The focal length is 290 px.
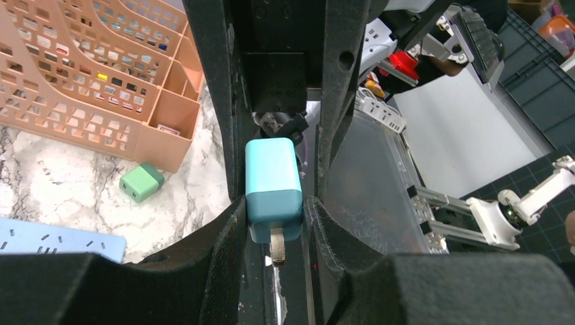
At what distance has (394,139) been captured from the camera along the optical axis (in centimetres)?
96.1

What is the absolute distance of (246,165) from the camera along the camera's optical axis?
14.9cm

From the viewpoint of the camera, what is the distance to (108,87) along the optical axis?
1.446 ft

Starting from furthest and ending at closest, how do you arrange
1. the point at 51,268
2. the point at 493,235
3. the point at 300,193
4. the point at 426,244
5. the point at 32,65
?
1. the point at 493,235
2. the point at 426,244
3. the point at 32,65
4. the point at 300,193
5. the point at 51,268

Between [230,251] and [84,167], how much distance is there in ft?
1.352

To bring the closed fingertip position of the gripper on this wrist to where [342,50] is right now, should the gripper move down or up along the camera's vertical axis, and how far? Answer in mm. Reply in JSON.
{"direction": "up", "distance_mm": 75}

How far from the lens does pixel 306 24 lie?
0.160 m

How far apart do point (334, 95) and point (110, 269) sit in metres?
0.132

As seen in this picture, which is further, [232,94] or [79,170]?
[79,170]

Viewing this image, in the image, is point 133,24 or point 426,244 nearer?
point 133,24

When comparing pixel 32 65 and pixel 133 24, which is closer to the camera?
pixel 32 65

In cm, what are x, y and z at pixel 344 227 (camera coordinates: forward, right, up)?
(61.9, 11.5, -13.0)

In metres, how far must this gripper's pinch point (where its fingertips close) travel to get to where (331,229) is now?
0.055

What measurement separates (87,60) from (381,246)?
2.066 ft

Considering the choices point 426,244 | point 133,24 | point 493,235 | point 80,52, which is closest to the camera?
point 80,52

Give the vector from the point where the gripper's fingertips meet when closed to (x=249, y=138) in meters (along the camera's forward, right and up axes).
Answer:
(0.038, -0.018, 0.036)

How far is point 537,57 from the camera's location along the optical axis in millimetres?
1797

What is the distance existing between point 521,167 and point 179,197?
75.70 inches

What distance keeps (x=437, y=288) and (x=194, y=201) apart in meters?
0.470

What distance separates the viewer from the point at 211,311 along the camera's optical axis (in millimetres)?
70

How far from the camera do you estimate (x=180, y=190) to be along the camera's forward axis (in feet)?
1.529

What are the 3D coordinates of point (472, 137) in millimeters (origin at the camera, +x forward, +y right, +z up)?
(2020, 1261, 201)

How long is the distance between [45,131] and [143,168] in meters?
0.134

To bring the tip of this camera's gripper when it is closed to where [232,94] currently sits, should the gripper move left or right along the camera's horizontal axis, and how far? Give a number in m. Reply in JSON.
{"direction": "left", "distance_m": 0.024}

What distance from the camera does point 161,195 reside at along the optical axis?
444 millimetres

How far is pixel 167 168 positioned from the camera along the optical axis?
467 millimetres

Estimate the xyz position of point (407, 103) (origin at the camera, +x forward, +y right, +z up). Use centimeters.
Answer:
(259.4, 103.5, 55.7)
